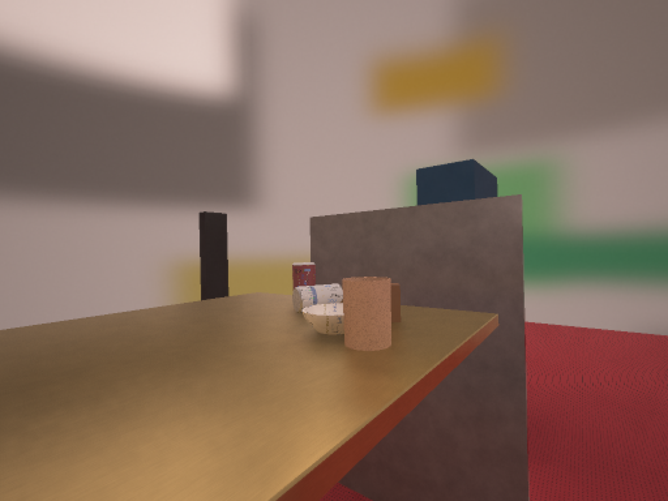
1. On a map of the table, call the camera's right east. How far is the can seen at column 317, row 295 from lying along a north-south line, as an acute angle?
63°
